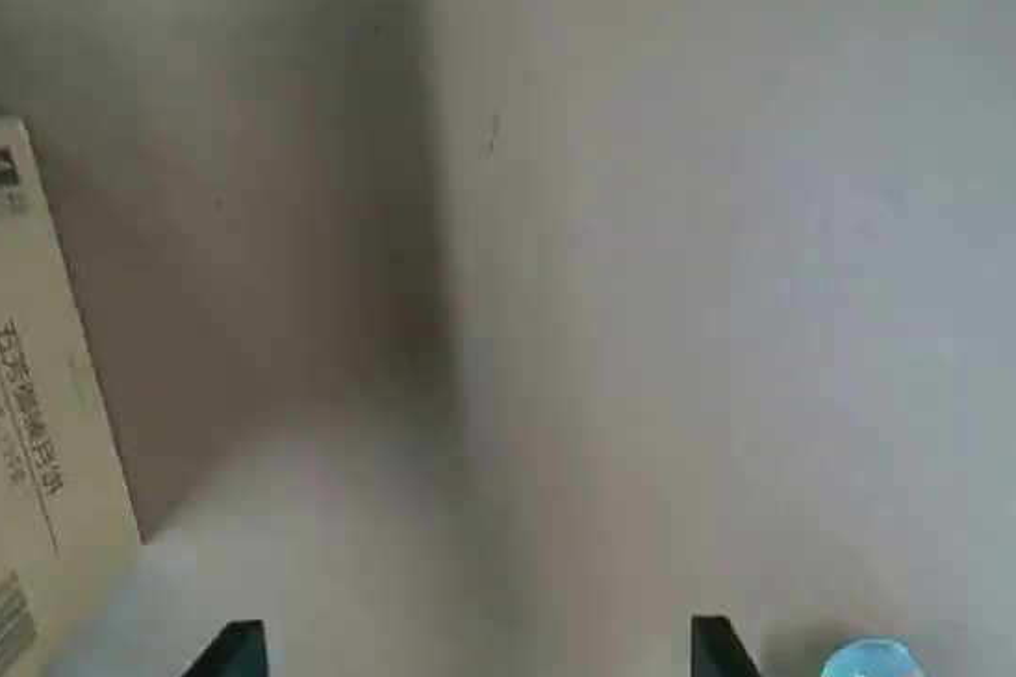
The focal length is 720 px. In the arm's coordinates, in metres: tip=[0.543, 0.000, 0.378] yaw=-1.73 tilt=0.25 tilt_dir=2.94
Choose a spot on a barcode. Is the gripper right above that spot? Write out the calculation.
Barcode: at (0, 625)
Going straight down, the gripper lands at: (519, 256)
Error right in the image ~ -0.307 m
Error up in the image ~ -0.183 m
Image right, in the arm's axes = (cos(yaw), sin(yaw)) = (cos(-1.73), sin(-1.73)) = (-0.159, -0.987)
Image up, in the arm's axes = (-sin(yaw), cos(yaw)) = (0.987, -0.159)
Move = error right * image right + error up * image up = -0.307 * (-0.159, -0.987) + (-0.183) * (0.987, -0.159) = (-0.132, 0.332) m
Target = tip + move = (0.543, 0.000) + (-0.132, 0.332) = (0.411, 0.332) m
Length of the move = sqrt((-0.132)**2 + 0.332**2) = 0.357 m
Lined up (within 0.02 m)? 0.357 >= 0.02, so no
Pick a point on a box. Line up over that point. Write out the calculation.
Box: at (34, 535)
Going straight down, the gripper lands at: (519, 256)
Error right in the image ~ -0.311 m
Error up in the image ~ -0.152 m
Image right, in the arm's axes = (cos(yaw), sin(yaw)) = (cos(-1.73), sin(-1.73)) = (-0.159, -0.987)
Image up, in the arm's axes = (-sin(yaw), cos(yaw)) = (0.987, -0.159)
Move = error right * image right + error up * image up = -0.311 * (-0.159, -0.987) + (-0.152) * (0.987, -0.159) = (-0.101, 0.331) m
Target = tip + move = (0.543, 0.000) + (-0.101, 0.331) = (0.442, 0.331) m
Length of the move = sqrt((-0.101)**2 + 0.331**2) = 0.346 m
Lined up to begin with (within 0.02 m)? 0.346 >= 0.02, so no
